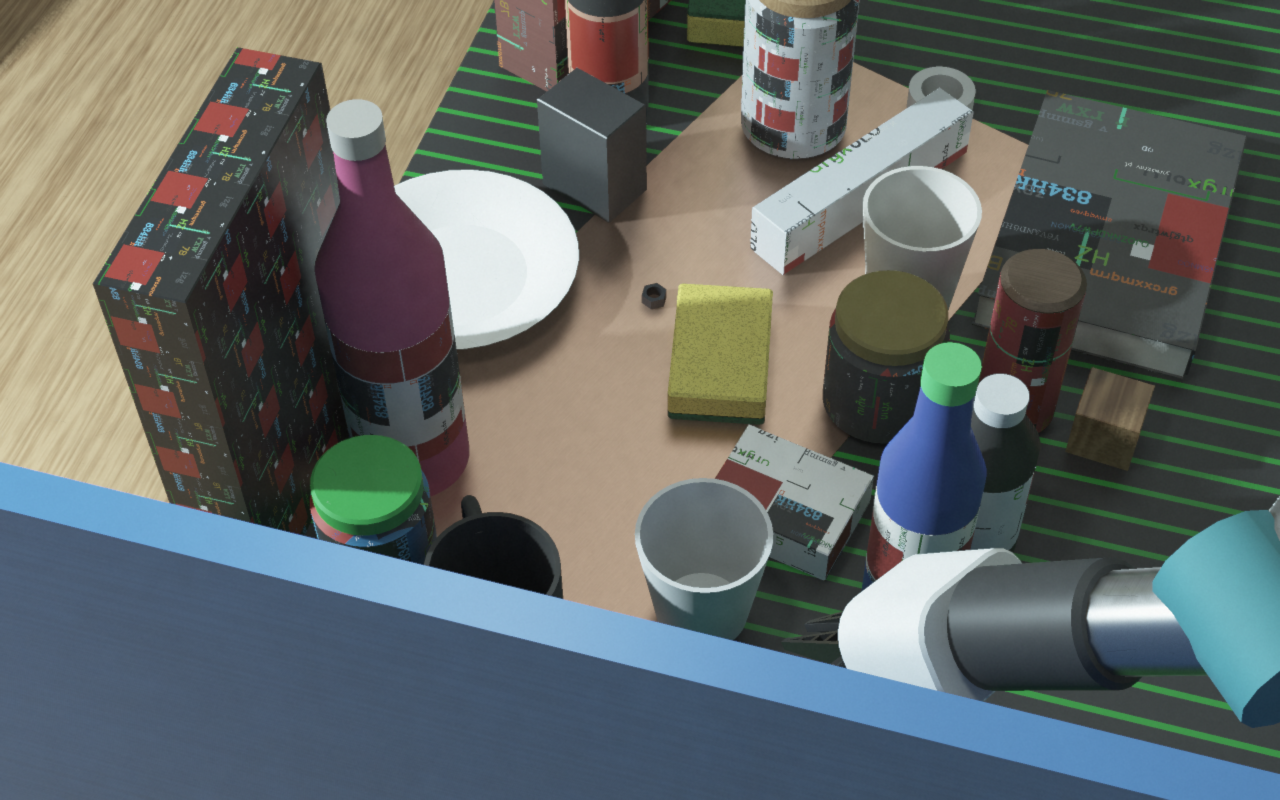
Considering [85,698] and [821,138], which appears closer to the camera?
[85,698]

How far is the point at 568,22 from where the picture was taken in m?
1.389

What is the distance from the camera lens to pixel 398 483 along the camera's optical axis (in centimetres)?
109.7

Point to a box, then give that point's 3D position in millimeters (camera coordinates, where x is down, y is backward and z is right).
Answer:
(234,298), at (-55, -1032, -220)

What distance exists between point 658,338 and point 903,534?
0.975 ft

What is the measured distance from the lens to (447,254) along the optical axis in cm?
136.8

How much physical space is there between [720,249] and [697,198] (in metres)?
0.054

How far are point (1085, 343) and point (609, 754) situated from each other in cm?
67.2

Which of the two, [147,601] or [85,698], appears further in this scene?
[85,698]

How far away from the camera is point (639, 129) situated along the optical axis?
135.5cm

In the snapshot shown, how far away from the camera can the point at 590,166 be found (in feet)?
4.459

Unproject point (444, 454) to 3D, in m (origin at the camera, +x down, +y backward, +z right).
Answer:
(0.035, -1.217, -0.125)

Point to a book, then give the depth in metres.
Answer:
(1124, 224), 1.343 metres

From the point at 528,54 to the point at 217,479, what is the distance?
506 millimetres

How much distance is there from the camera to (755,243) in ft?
4.474

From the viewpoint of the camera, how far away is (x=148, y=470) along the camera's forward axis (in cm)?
209.4

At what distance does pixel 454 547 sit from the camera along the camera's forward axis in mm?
1123

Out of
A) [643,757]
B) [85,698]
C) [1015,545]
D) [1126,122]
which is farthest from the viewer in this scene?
[1126,122]

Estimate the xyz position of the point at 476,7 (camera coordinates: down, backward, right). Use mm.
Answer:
(-530, -2573, -221)
